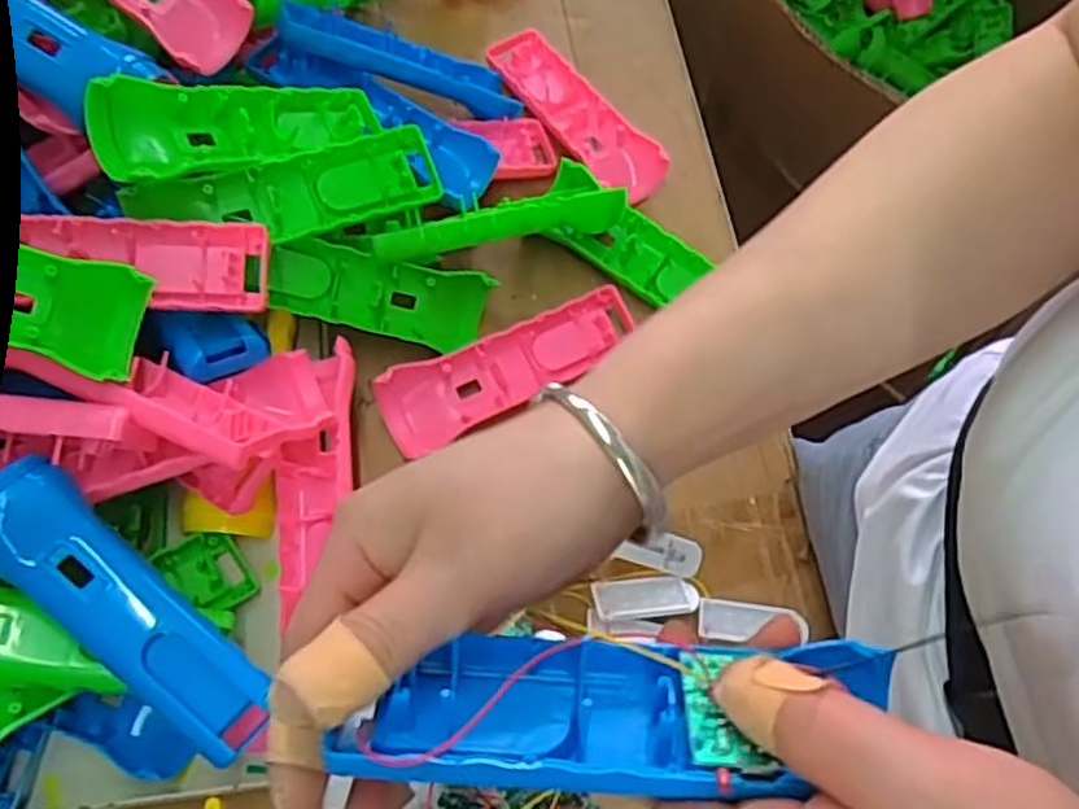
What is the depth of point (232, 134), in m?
0.426
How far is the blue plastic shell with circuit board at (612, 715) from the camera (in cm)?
23.4
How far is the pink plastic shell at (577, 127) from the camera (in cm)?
58.4
